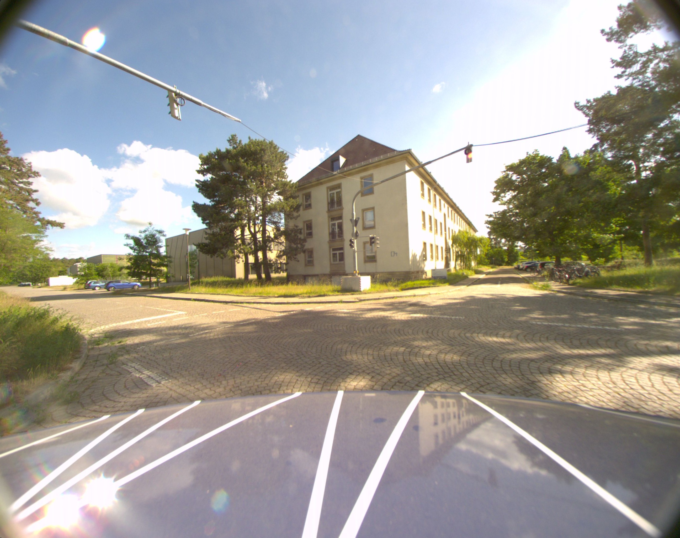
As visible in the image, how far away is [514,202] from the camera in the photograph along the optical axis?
2399 centimetres

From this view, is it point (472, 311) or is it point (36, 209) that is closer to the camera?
point (472, 311)

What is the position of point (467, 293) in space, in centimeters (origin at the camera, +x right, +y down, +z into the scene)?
(737, 125, 1399)

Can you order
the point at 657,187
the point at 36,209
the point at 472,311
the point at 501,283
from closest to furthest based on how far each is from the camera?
1. the point at 472,311
2. the point at 657,187
3. the point at 501,283
4. the point at 36,209

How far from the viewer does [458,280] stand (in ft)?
72.6

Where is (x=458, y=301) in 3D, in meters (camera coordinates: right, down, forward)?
(5.37, 1.35, 10.93)

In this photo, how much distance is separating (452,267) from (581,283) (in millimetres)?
25645

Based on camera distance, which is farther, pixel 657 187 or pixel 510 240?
pixel 510 240

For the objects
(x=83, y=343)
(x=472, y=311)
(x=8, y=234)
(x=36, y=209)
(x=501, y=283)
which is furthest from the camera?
(x=36, y=209)

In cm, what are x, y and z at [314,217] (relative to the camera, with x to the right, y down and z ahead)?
(-324, -652, 2899)

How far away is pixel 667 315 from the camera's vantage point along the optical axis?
688 cm

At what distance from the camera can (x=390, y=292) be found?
1471 centimetres

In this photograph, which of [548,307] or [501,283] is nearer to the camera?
[548,307]

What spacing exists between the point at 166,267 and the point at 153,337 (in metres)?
26.0

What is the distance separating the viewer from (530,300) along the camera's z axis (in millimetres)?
10168

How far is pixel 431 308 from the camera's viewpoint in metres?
9.13

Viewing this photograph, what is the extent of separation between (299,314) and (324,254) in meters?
19.4

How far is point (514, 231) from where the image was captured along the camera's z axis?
24560mm

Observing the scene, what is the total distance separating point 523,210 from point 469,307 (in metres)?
20.3

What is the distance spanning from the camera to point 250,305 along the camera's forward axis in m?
12.9

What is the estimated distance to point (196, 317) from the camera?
9.43 m

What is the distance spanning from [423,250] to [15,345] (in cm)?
2670

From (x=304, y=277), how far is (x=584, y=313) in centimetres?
2622
